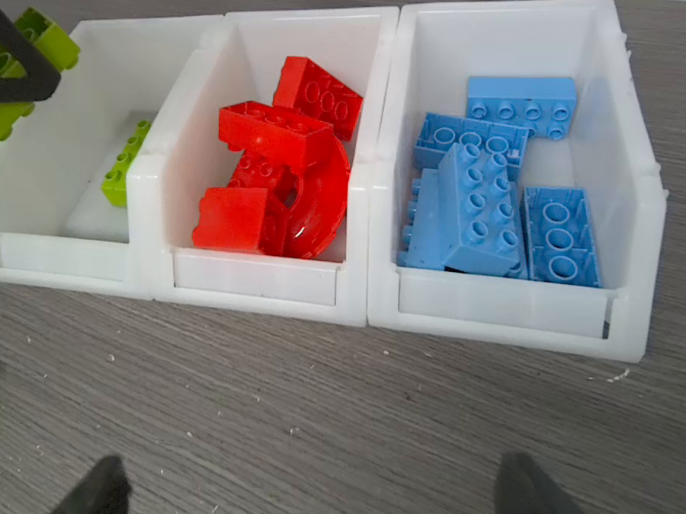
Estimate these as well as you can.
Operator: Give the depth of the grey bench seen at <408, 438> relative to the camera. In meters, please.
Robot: 0.258 m.
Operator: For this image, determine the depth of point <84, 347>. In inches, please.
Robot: 12.0 in.
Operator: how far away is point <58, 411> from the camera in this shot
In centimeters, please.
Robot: 28.8 cm.
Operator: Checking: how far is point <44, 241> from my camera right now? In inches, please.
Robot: 11.6 in.
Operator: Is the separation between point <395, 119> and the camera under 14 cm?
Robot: No.
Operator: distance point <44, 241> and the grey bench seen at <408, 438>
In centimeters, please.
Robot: 22.7 cm.
